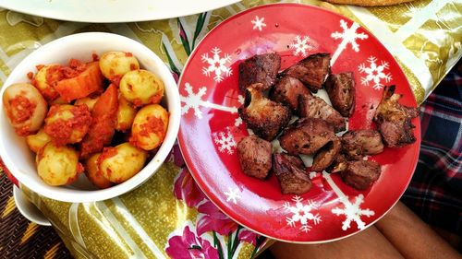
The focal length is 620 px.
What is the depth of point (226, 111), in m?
0.602
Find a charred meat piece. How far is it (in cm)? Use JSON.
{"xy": [395, 120], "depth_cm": 60.2}
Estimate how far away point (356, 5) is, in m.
0.680
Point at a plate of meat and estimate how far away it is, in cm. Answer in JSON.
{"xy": [298, 123], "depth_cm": 59.4}
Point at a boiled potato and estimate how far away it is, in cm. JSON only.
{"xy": [121, 162], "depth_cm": 50.7}
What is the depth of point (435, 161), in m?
0.724
